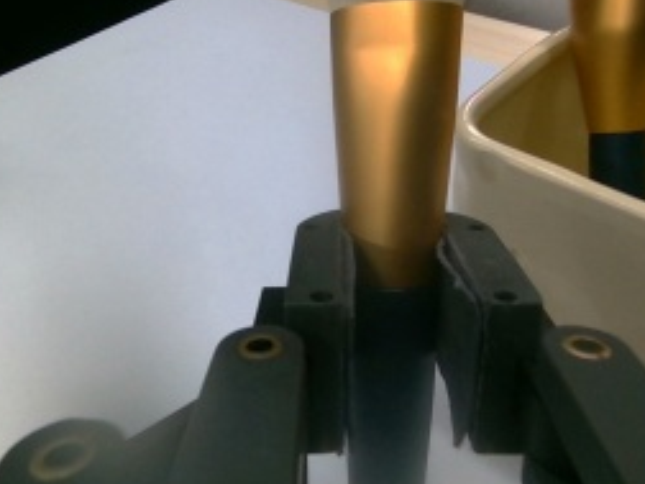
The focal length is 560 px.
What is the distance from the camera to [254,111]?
0.38 metres

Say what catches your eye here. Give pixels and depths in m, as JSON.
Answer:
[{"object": "cream square cup", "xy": [628, 265], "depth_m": 0.124}, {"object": "makeup brush", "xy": [395, 121], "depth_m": 0.080}]

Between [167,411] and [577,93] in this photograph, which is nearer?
[577,93]

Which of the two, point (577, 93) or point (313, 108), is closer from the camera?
point (577, 93)

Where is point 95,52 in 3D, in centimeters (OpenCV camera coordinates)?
(-20.2, -16.9, 49.6)

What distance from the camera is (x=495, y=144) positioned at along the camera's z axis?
0.448 feet

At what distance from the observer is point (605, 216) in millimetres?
121

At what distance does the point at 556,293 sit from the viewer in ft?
0.48

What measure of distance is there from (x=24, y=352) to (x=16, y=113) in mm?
249

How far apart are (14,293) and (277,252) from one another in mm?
138

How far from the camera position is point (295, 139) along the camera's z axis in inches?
13.70

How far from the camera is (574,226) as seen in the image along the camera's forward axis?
0.421ft

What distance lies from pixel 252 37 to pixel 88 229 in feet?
0.78

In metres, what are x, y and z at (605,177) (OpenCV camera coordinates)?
(0.086, -0.019, 0.165)

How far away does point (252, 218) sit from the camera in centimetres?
30.0

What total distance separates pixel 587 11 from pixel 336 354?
13.6cm

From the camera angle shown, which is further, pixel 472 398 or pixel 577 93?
pixel 577 93

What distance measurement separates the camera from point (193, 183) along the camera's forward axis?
331 mm
